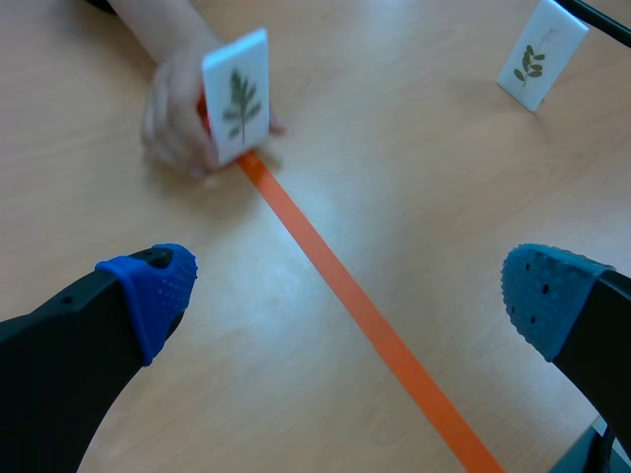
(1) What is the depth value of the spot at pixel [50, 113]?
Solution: Approximately 33.9cm
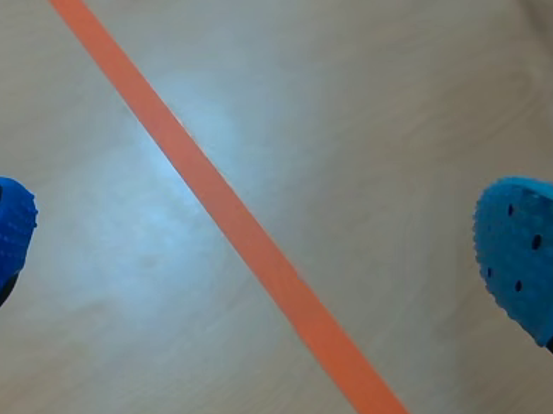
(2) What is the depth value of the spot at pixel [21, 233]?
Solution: Approximately 9.8cm
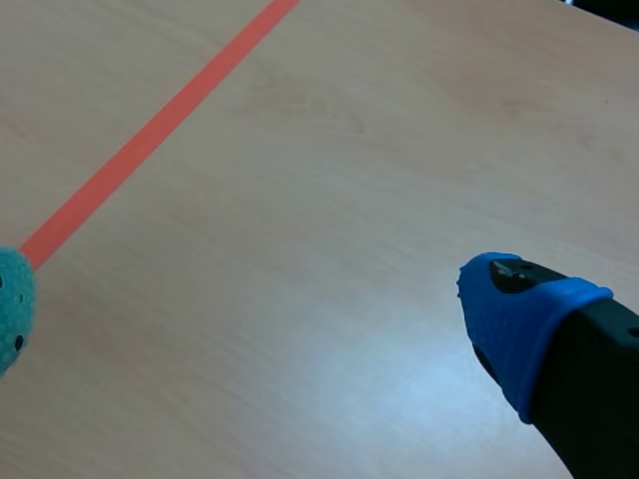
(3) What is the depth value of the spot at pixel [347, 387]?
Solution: Approximately 30.3cm
